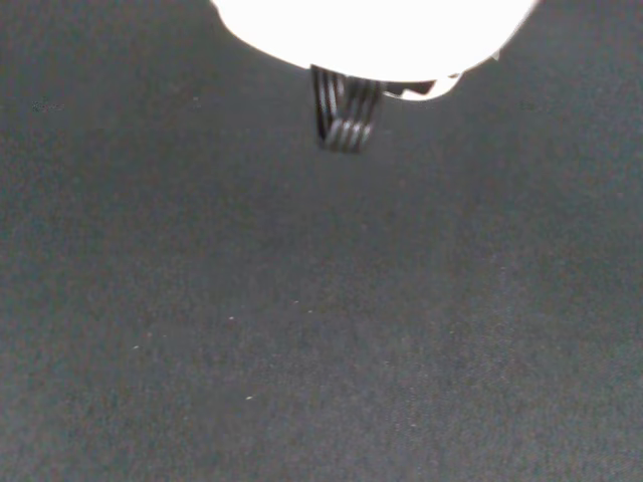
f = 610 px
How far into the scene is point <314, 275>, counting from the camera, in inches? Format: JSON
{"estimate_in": 8.6}
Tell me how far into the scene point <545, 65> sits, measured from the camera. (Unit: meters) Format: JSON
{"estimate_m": 0.215}
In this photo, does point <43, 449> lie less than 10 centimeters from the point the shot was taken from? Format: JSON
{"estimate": false}
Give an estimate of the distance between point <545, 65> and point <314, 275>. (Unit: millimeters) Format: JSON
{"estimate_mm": 109}
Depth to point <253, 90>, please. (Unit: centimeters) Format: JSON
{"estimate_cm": 21.9}
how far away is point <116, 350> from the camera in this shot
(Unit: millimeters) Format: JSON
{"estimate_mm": 221}
